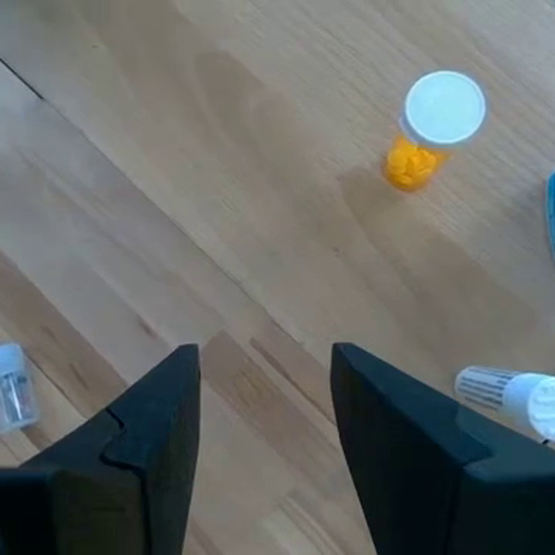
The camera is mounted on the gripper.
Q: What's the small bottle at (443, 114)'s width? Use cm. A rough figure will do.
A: approximately 2 cm
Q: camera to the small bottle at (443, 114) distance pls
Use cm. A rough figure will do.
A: approximately 17 cm
